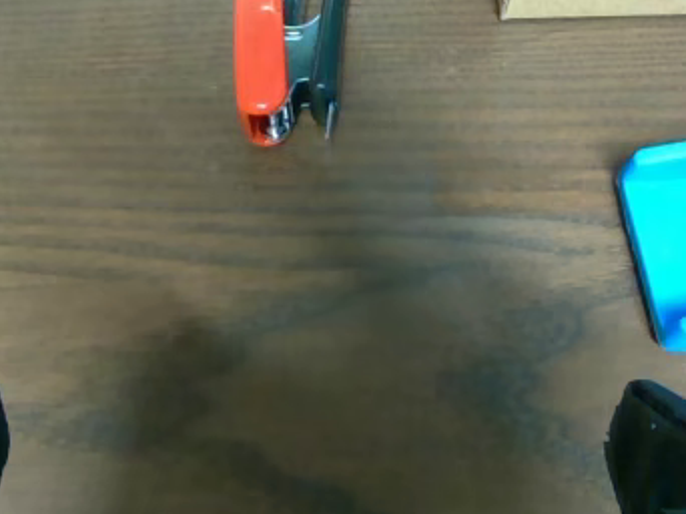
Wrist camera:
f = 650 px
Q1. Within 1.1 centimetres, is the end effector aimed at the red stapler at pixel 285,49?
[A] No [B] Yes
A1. [A] No

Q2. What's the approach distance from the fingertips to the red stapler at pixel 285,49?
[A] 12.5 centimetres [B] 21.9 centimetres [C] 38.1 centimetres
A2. [A] 12.5 centimetres

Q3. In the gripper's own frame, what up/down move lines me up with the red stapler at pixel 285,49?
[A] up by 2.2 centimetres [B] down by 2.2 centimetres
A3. [A] up by 2.2 centimetres

